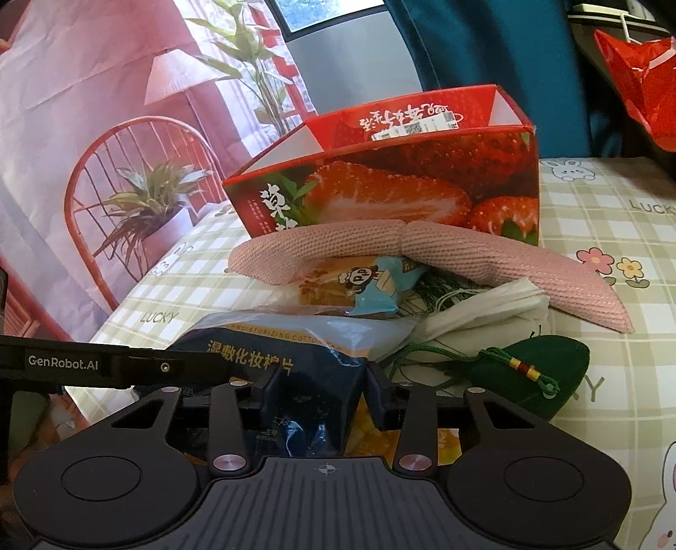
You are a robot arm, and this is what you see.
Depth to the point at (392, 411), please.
9.3 centimeters
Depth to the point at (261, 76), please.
77.1 centimeters
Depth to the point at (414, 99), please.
35.7 centimeters
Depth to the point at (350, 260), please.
24.8 centimeters
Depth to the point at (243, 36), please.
68.2 centimeters
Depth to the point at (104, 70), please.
40.7 centimeters
